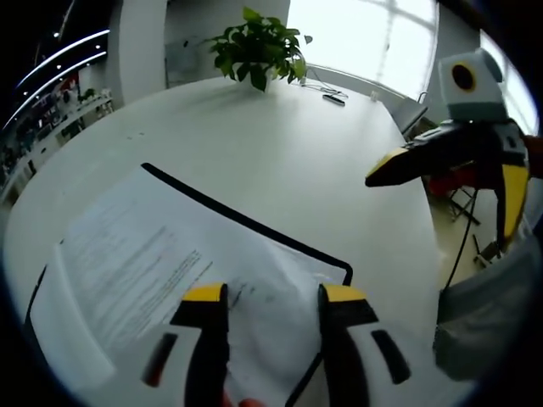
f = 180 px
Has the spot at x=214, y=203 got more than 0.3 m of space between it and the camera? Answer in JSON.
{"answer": false}
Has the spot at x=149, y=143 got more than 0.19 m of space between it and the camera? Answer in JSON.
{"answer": true}
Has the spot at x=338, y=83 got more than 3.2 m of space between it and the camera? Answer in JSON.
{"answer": false}
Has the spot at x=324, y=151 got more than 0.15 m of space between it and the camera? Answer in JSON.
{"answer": true}
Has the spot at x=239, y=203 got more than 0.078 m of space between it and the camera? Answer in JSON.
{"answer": true}
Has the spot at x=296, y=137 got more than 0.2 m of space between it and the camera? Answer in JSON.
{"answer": true}
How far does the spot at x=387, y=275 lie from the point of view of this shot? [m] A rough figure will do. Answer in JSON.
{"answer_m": 0.14}
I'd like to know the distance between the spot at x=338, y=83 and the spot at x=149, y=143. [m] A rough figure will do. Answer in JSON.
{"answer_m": 2.10}
